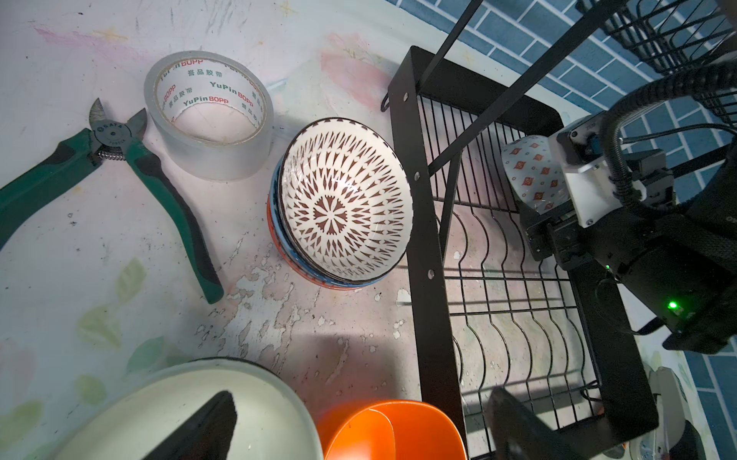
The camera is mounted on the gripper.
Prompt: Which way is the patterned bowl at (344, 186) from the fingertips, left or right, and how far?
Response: left 1.1 centimetres

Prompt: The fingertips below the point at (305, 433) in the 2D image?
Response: no

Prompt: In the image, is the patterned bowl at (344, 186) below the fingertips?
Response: no

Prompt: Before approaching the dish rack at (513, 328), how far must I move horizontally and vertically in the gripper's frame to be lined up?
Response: right 20.2 centimetres, then down 14.4 centimetres

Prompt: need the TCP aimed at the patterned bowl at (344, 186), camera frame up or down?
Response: up

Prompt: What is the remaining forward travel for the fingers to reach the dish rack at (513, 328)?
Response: 19.1 centimetres

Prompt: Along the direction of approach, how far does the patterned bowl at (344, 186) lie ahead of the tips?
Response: 17.5 centimetres

